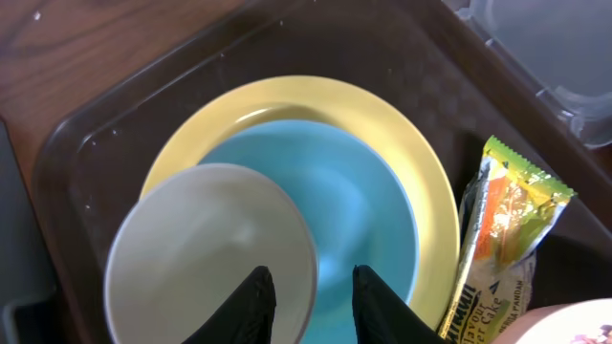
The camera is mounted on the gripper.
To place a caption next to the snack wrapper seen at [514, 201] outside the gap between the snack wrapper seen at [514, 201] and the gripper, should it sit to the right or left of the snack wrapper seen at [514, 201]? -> Right.
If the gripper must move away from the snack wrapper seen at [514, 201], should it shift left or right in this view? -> Left.
